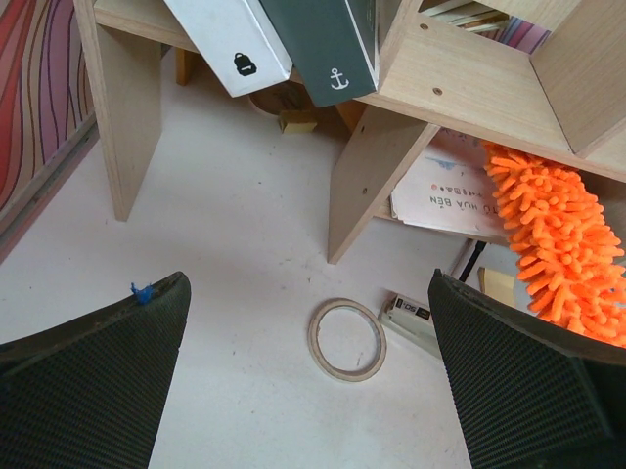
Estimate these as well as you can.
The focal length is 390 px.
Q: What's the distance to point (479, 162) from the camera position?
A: 45.8 cm
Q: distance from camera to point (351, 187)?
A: 45.8 cm
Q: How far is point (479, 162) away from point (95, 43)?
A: 40.3 cm
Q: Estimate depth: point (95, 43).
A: 25.3 cm
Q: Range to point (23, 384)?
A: 6.4 cm
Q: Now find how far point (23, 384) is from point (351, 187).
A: 41.4 cm
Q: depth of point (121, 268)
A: 40.3 cm
